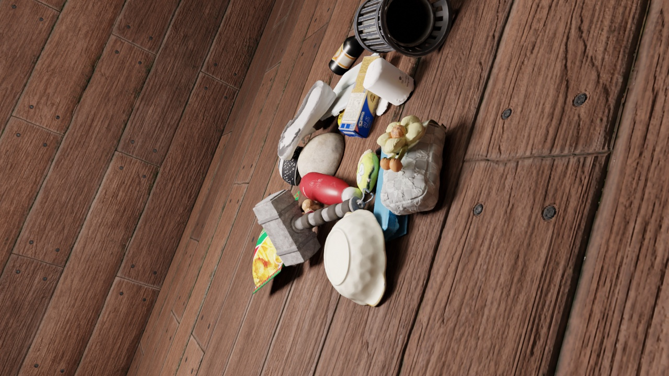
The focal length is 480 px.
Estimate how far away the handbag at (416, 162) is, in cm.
86.8
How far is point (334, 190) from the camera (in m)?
1.137
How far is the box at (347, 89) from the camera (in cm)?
134.8
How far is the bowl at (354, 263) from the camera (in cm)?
94.1
